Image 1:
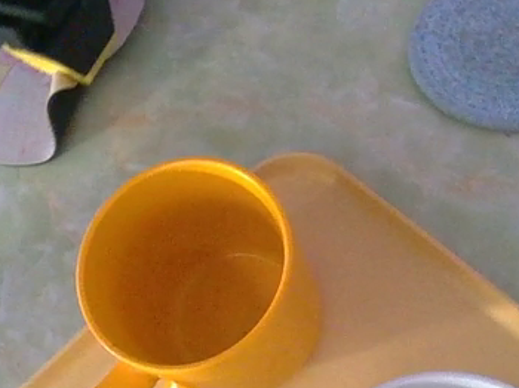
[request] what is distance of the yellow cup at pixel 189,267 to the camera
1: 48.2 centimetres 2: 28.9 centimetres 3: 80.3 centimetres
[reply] 2: 28.9 centimetres
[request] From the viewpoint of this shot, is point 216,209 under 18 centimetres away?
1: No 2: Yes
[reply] 1: No
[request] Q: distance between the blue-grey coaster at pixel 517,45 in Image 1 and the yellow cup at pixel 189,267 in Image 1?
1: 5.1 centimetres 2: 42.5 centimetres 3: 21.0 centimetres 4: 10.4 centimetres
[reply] 3: 21.0 centimetres
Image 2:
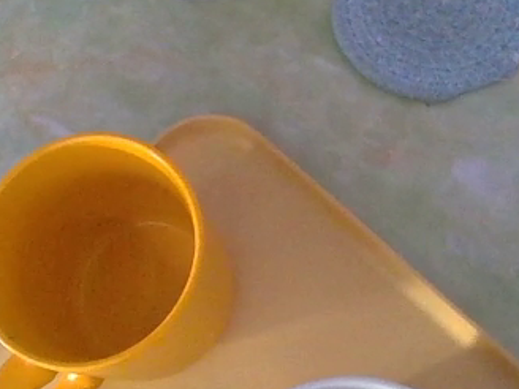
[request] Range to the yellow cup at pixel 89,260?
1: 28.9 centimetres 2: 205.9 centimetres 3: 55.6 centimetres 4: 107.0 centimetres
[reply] 1: 28.9 centimetres
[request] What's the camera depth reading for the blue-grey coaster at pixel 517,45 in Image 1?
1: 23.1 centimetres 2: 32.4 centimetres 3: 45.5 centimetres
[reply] 2: 32.4 centimetres
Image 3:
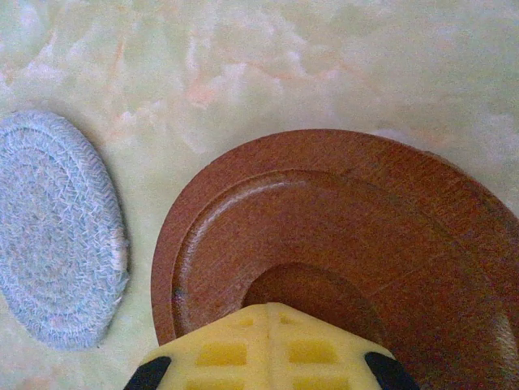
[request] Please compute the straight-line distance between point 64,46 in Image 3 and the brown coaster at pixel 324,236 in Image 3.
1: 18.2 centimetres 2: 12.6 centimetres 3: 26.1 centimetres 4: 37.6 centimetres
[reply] 2: 12.6 centimetres
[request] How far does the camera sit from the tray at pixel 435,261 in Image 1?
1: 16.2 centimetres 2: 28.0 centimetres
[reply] 2: 28.0 centimetres
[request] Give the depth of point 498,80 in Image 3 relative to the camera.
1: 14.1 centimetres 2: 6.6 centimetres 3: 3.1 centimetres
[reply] 2: 6.6 centimetres
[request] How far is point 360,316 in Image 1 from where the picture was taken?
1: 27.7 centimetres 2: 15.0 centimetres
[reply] 1: 27.7 centimetres
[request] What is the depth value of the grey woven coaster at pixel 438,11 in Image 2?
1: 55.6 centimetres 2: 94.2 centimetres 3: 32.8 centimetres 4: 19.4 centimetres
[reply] 3: 32.8 centimetres
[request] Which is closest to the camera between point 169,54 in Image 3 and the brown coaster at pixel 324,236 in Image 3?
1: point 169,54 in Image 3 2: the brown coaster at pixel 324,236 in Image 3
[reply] 2: the brown coaster at pixel 324,236 in Image 3
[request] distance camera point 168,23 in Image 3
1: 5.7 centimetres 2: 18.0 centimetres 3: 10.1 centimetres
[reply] 3: 10.1 centimetres
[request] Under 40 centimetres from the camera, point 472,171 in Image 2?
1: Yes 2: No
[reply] 1: Yes
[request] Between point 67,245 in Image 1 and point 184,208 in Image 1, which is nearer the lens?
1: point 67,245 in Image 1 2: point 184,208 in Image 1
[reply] 2: point 184,208 in Image 1
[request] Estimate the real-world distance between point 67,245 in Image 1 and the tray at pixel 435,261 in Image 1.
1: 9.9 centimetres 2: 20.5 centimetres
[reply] 2: 20.5 centimetres
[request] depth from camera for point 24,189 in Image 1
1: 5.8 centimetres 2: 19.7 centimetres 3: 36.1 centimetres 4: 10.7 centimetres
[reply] 3: 36.1 centimetres
